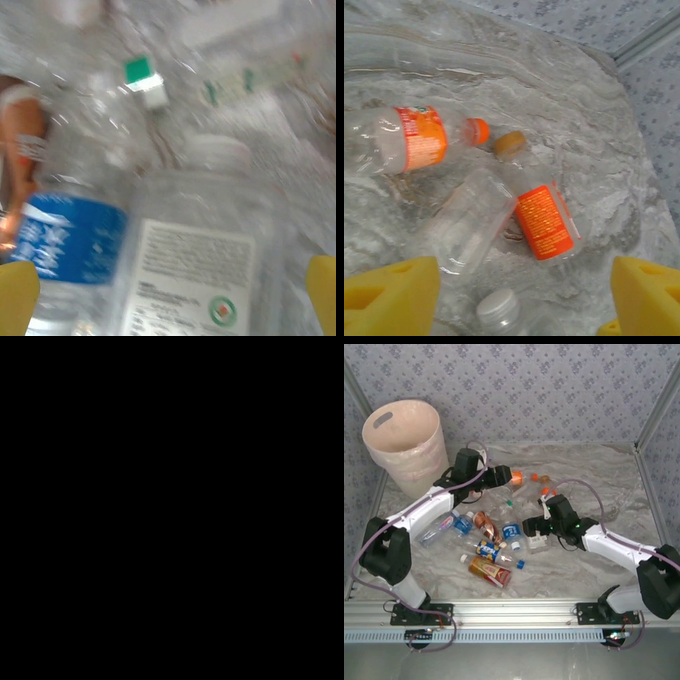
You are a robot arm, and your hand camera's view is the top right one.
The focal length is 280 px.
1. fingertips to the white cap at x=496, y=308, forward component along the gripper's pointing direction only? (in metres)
Around 0.10 m
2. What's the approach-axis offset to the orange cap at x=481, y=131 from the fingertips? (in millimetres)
Around 227 mm
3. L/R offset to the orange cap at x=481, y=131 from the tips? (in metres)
Left 0.05 m
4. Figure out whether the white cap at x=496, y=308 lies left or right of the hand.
Left
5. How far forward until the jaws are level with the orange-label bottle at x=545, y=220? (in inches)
Around 7 in
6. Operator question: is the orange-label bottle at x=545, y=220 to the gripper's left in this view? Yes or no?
No
